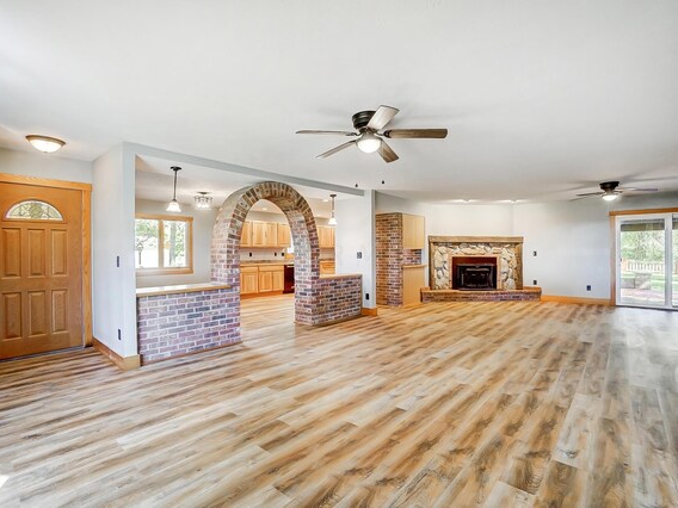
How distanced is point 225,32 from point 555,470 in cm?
304

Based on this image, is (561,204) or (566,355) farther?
(561,204)

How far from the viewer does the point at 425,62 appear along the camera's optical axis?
84.4 inches

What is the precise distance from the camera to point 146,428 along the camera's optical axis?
247 centimetres

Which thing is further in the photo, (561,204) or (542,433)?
(561,204)

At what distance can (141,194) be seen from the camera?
7065 millimetres

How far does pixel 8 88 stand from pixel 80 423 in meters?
2.48

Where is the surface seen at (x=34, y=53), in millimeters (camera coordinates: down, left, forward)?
(-1180, 1789, 2047)

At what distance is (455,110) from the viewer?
113 inches

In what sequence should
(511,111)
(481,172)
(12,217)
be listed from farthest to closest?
(481,172) → (12,217) → (511,111)

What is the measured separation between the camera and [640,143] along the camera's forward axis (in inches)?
151

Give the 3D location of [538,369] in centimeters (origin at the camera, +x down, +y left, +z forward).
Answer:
(122, -211, 370)

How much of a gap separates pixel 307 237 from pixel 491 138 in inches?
127

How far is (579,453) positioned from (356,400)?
154cm

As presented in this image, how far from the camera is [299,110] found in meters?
2.86

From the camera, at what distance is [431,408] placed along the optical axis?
2.78 meters

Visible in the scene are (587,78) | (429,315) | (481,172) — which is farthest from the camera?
(429,315)

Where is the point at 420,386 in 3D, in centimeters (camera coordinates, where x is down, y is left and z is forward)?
(122, -75, 321)

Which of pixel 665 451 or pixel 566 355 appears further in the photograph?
pixel 566 355

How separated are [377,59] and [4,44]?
6.95 feet

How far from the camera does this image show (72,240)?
4.41 meters

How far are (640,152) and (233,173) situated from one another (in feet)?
16.6

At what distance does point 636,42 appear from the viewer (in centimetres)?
195
